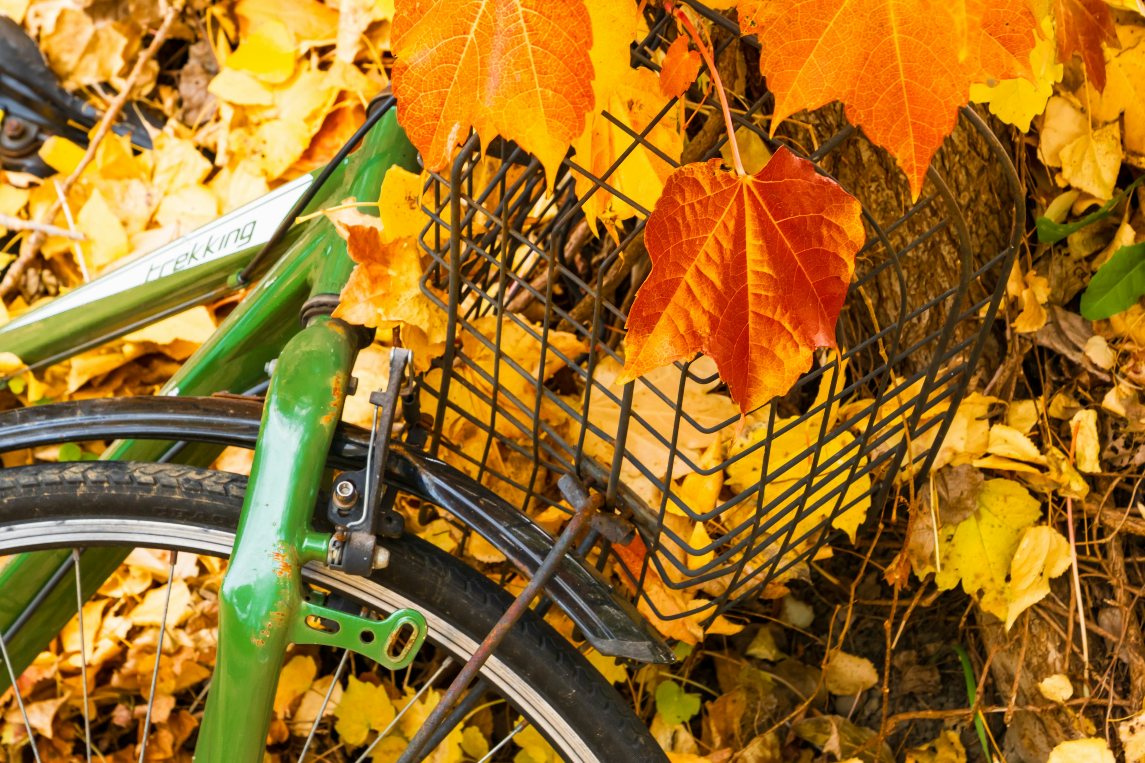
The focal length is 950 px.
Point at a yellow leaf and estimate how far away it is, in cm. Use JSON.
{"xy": [614, 142], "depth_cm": 39.9}
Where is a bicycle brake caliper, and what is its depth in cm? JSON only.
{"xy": [368, 488], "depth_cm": 42.7}
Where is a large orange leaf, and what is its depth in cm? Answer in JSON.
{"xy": [745, 275], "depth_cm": 35.2}
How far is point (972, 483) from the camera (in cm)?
60.9
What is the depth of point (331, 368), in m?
0.447
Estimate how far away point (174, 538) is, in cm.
47.4
